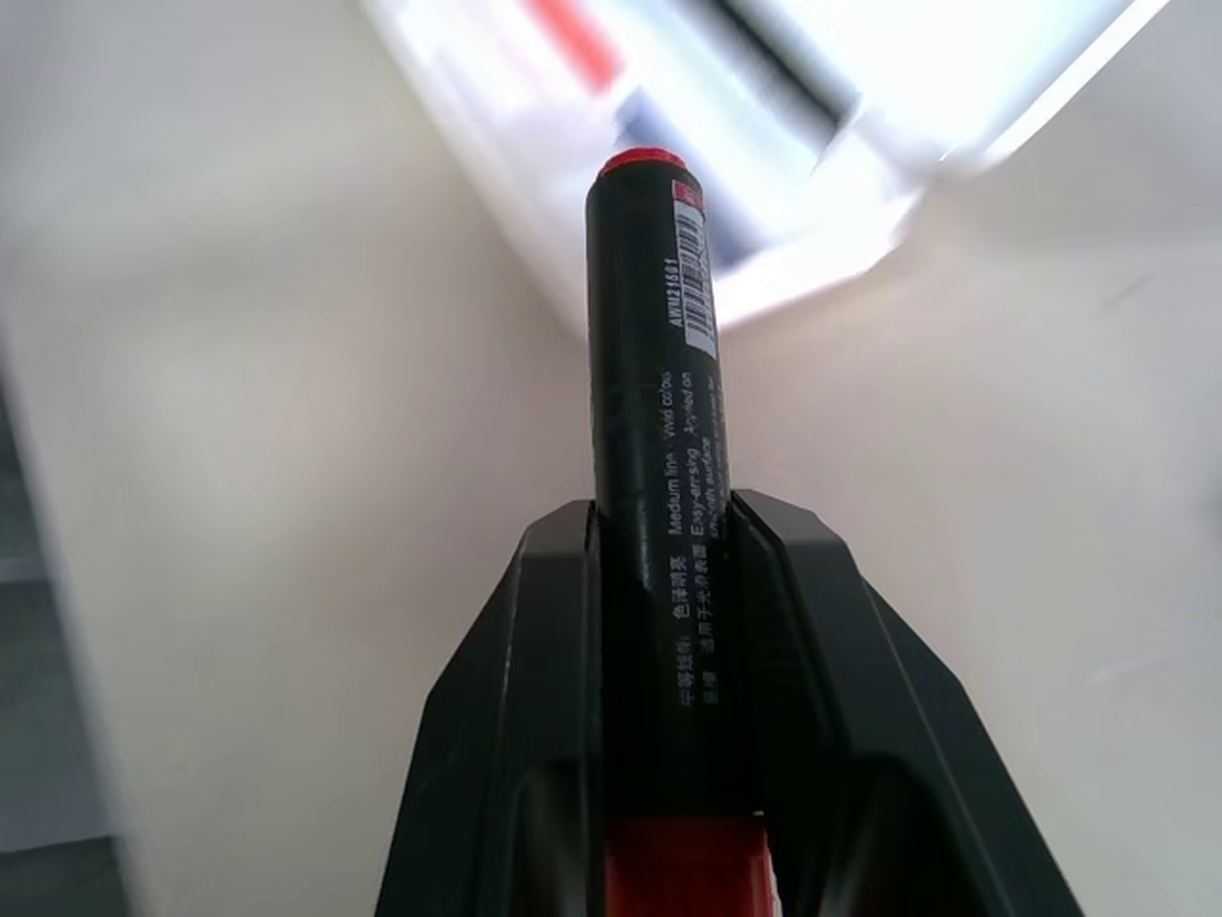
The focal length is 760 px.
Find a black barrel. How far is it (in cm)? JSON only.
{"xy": [673, 696], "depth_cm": 7.6}
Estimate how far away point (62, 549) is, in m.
0.14
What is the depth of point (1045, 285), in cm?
16.9
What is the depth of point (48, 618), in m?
0.13
